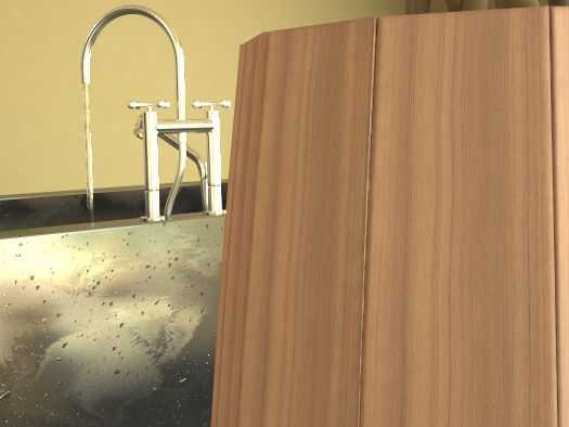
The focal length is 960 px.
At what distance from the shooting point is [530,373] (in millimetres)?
256

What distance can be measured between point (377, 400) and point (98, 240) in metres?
1.66

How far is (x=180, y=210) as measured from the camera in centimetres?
318

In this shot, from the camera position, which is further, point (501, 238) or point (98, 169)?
point (98, 169)

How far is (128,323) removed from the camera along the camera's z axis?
194 cm

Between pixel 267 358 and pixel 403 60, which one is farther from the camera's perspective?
pixel 267 358

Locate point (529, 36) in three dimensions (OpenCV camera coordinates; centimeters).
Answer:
(7, -5, 26)

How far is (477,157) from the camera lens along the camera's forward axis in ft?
0.85

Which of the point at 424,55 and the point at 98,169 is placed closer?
the point at 424,55

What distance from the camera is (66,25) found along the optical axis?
18.0 ft

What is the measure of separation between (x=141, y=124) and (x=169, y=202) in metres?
0.23

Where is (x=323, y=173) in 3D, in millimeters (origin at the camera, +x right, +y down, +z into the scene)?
(11, -12, 283)

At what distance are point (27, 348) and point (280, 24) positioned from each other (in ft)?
16.5

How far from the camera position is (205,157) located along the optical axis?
6195mm

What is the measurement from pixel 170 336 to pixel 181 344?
0.03 metres

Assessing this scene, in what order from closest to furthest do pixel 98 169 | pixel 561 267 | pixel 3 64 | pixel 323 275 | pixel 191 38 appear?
pixel 561 267, pixel 323 275, pixel 3 64, pixel 98 169, pixel 191 38

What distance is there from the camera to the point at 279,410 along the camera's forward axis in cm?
30

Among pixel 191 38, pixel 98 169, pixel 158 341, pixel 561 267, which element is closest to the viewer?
pixel 561 267

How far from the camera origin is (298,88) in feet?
0.96

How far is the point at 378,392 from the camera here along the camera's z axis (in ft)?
0.88

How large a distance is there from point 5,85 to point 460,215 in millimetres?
5301

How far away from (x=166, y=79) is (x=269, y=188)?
577cm

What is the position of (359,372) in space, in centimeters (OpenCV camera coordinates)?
(2, 4, 27)
